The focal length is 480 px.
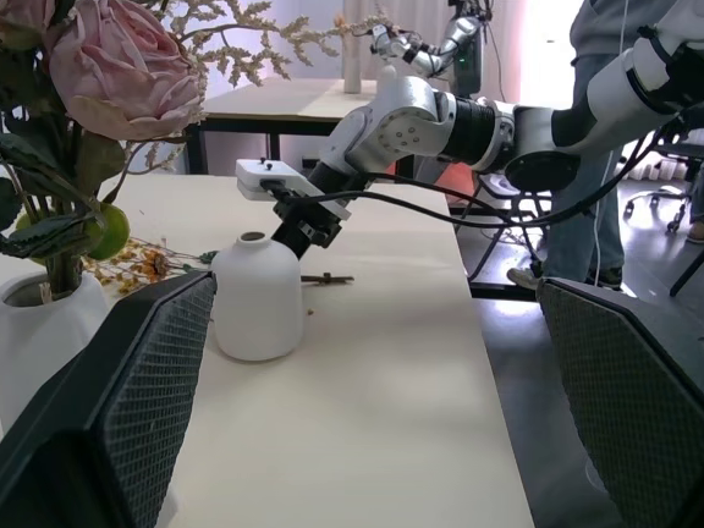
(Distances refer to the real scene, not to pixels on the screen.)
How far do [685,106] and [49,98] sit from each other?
0.394m

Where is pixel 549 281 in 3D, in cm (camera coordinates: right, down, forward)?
(4.3, 0.4, 10.6)

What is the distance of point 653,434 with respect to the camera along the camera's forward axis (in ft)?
0.219

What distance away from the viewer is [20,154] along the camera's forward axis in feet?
0.482

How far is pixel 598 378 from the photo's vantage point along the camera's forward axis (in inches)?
3.13

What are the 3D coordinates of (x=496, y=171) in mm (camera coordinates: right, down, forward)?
(135, -86, 452)

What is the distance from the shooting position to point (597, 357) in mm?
81

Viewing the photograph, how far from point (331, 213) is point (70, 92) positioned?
1.016ft

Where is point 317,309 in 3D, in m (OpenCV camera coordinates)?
(-0.033, 0.043, 0.457)

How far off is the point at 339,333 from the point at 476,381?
0.405 feet

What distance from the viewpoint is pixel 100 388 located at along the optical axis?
6.0cm

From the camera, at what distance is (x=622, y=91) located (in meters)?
0.368

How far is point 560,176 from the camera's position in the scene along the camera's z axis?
442 mm

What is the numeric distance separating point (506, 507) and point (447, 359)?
0.140 meters

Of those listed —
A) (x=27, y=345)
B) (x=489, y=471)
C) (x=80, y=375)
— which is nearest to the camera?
(x=80, y=375)

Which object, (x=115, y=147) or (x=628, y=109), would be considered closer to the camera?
(x=115, y=147)

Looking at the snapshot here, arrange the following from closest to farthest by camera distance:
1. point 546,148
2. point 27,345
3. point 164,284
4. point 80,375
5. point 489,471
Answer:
point 80,375, point 164,284, point 27,345, point 489,471, point 546,148

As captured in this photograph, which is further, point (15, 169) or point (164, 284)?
point (15, 169)

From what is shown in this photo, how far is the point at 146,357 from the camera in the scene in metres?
0.067

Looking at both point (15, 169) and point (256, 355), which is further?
point (256, 355)

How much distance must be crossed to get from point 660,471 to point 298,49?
18.8cm

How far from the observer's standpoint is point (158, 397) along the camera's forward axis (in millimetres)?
72

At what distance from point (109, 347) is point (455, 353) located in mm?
371
